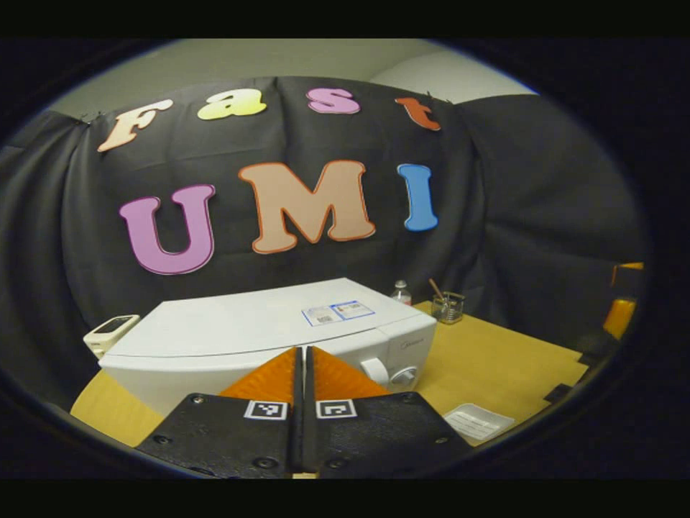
Roughly how far is the knob at <403, 374> from the white door handle at <374, 370> in the actual scene (mm)? No need to be exact. Tell me briefly. It's about 67 mm.
Is the white door handle at <374, 370> more remote from the camera than the knob at <403, 374>? (Y/N) N
What's the camera's distance to the spot at pixel <124, 352> (mm)? No need to be exact. Tell me briefly. Depth: 139 mm.
Please estimate how far the spot at pixel <211, 290> lies from the spot at pixel <146, 355>. Use mm. No need to be exact. Tell me briefly. Roughly 403 mm.
When you look at this picture and think about how far things are from the camera, which would you say is nearer, the spot at pixel <285, 193> or the spot at pixel <146, 355>? Tell me briefly. The spot at pixel <146, 355> is nearer.
Compare the depth of the spot at pixel <338, 147> and the spot at pixel <246, 200>. Which is farther? Tell me briefly. the spot at pixel <338, 147>
Can you measure the spot at pixel <302, 262> to the spot at pixel <246, 200> (mm)? No need to be exact. Tell me briefly. Roughly 236 mm in a straight line.
Report the depth value at the spot at pixel <211, 290>. Use mm. No need to be exact. Tell me briefly. Roughly 520 mm from the viewpoint.
